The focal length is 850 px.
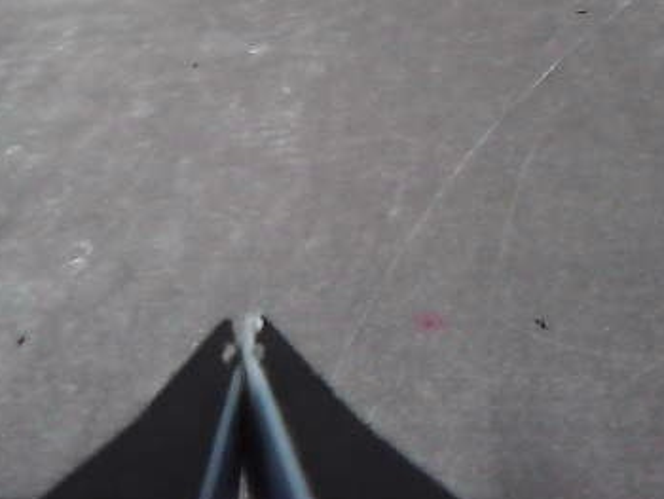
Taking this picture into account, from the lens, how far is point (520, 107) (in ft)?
1.35

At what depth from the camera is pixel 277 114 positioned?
44.5 cm

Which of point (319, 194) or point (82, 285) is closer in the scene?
point (82, 285)

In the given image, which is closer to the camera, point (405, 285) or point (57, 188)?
point (405, 285)

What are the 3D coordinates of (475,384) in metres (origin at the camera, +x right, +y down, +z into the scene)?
(0.045, 0.043, 0.285)

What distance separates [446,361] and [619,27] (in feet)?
0.83

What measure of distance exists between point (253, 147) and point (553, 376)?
0.20m

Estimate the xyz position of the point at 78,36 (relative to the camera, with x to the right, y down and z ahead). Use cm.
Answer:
(-17.8, -15.0, 58.0)

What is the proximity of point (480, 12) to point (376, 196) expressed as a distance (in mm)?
188

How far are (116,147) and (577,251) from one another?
0.796 feet

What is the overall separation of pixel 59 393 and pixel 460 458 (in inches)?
5.60

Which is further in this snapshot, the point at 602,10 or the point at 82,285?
the point at 602,10

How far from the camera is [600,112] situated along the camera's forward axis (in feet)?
1.31

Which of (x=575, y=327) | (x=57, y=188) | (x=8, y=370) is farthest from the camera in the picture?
(x=57, y=188)

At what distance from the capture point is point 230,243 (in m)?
0.36

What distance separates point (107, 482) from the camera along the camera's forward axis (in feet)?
0.27

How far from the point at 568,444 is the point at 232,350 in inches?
6.81

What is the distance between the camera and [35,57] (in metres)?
0.56

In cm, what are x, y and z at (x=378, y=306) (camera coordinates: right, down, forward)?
(1.7, 2.1, 31.9)

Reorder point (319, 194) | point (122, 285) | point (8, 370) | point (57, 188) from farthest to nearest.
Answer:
point (57, 188)
point (319, 194)
point (122, 285)
point (8, 370)

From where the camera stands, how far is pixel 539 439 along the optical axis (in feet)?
0.87

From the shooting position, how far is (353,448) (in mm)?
92

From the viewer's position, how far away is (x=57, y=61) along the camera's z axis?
1.808 ft
